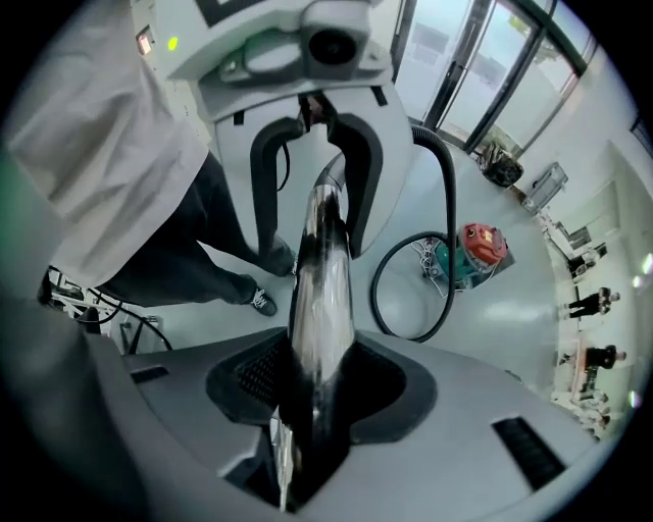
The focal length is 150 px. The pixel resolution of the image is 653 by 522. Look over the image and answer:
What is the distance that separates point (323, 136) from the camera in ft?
5.258

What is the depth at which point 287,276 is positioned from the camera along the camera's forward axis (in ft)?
3.095

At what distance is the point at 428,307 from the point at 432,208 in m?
0.898

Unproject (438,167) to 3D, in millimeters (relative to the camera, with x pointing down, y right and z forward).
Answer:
(-1073, 1446, 1487)

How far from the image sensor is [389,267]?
0.987m

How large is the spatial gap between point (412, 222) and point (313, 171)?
0.977 meters

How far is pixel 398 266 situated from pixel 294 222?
31.37 inches

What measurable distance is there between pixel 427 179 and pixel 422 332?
1491 mm

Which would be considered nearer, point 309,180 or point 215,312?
point 215,312

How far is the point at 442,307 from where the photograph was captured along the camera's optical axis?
2.923ft

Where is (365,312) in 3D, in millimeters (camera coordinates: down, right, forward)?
(351, 270, 879)

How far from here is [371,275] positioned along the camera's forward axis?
3.158ft

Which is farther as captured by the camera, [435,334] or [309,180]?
[309,180]

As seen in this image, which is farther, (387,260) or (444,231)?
(444,231)

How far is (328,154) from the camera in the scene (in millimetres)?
1442

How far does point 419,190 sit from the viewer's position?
4.248ft

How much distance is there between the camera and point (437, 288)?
93.7cm
